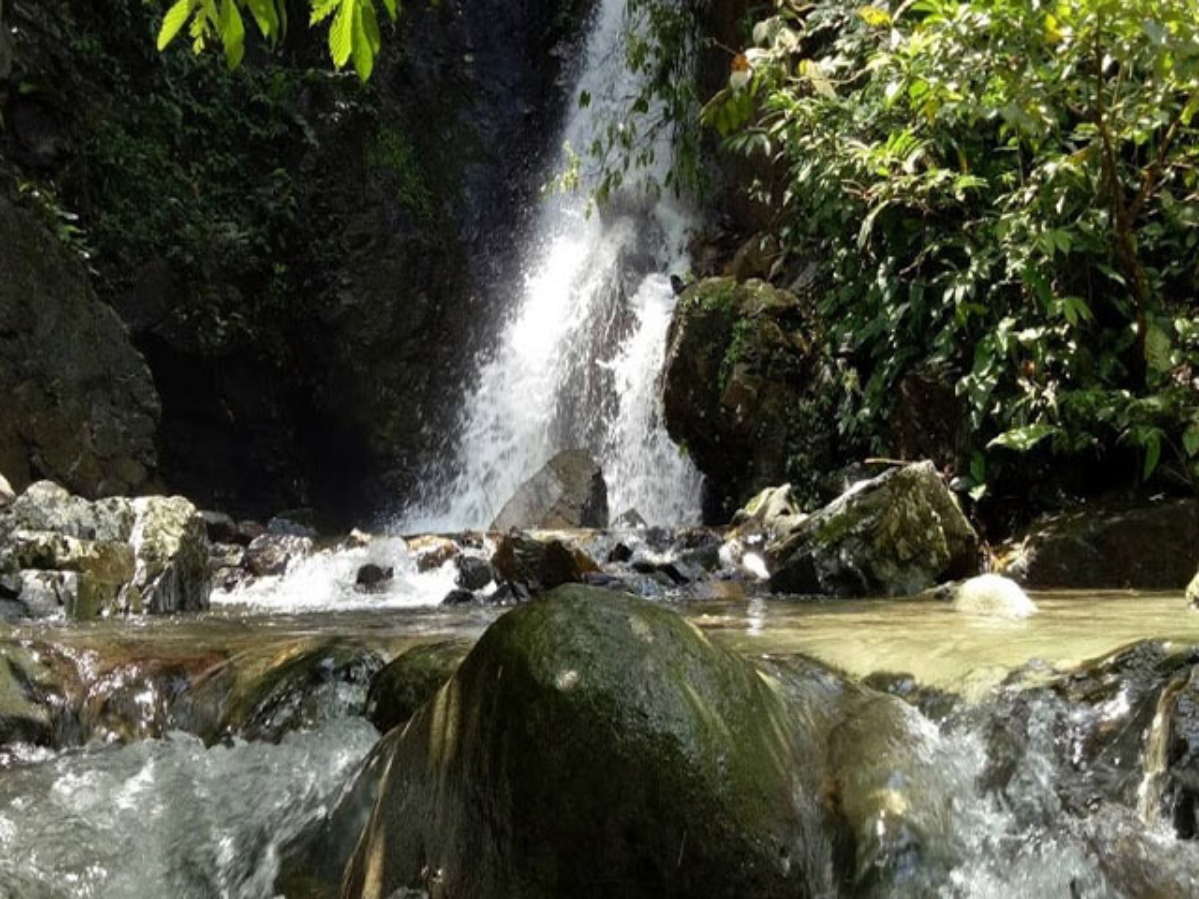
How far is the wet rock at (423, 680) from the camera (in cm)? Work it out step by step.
Edge pixels: (378, 731), (469, 641)
Actual size ≈ 40.1 cm
Size in the image = √((469 - 378)² + (731 - 641)²) = 128 px
Focal length ≈ 1200 px
Depth = focal length × actual size / size in the image = 1200 × 40.1 / 128 = 375.9 cm
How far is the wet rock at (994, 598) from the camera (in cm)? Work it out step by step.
Edge pixels: (952, 598), (1036, 607)
Actual size ≈ 35.9 cm
Size in the image = √((1036 - 952)² + (607 - 598)²) = 84 px
Depth = focal length × actual size / size in the image = 1200 × 35.9 / 84 = 512.9 cm
